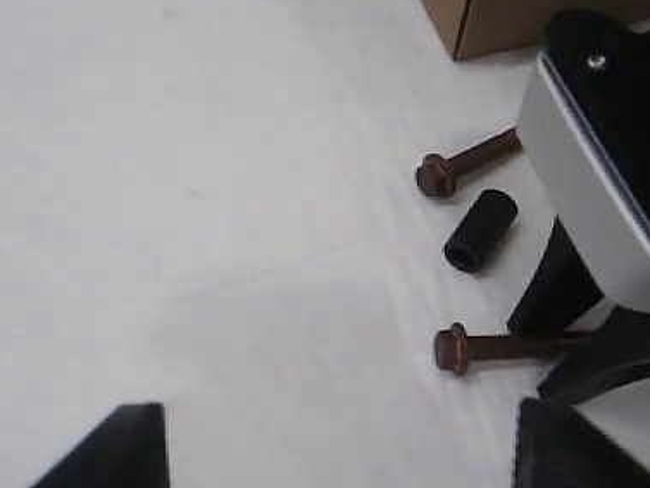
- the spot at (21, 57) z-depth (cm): 40.0
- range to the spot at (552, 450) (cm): 9.9
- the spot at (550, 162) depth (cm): 21.4
